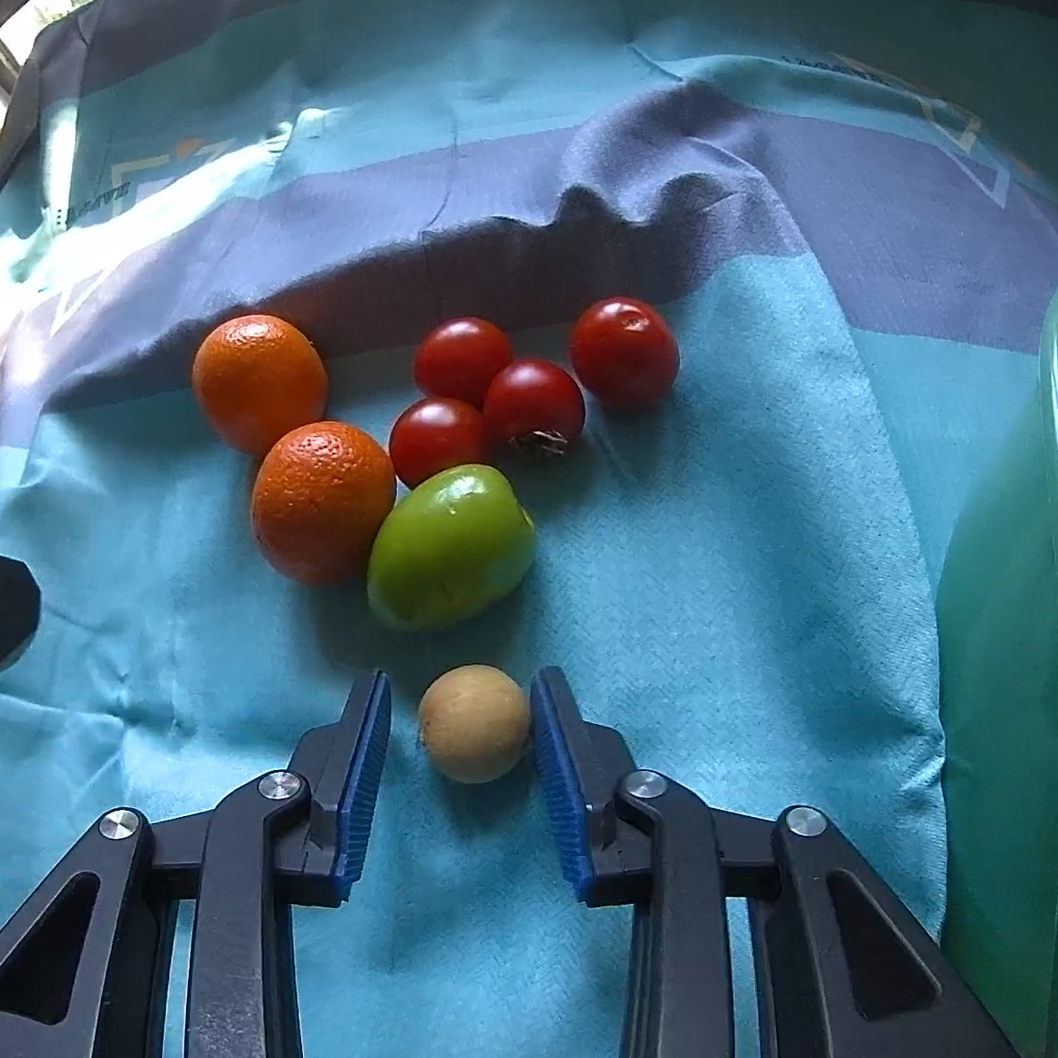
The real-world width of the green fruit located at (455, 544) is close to 4.1 centimeters.
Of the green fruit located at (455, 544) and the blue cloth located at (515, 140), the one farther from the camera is the blue cloth.
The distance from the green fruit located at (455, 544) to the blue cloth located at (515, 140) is 22.2 centimeters.
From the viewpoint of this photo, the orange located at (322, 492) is 12.5 centimeters away.
